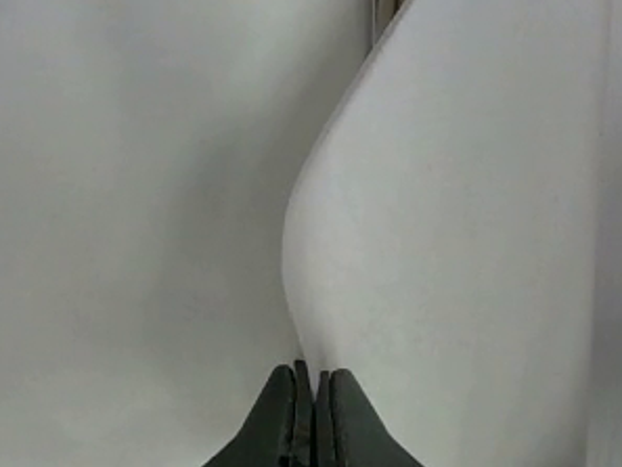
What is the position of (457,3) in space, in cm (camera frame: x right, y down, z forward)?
(2.7, -4.2, 15.1)

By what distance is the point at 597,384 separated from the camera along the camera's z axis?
0.204 m

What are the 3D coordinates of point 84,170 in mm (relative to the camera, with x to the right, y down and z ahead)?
(-41, -11, 150)

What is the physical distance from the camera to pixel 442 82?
15.3 centimetres

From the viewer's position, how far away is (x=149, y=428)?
0.551 feet

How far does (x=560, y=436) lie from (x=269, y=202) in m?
0.085

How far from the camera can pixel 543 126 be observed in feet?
0.537

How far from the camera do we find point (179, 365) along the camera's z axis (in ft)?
0.545

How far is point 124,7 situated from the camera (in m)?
0.144

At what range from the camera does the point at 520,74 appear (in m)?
0.159

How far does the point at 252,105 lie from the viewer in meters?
0.156

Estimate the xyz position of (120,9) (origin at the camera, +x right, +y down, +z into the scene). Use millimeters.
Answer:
(-33, -38, 144)

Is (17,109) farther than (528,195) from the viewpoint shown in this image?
No

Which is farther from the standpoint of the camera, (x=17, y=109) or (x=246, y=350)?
(x=246, y=350)

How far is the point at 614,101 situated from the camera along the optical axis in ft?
0.593

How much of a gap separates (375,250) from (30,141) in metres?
0.065

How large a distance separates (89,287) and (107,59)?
42 mm

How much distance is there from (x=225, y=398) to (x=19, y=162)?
6.3 cm

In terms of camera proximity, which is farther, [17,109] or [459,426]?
[459,426]

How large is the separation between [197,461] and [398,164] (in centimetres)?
7.7

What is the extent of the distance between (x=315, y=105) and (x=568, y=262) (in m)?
0.063
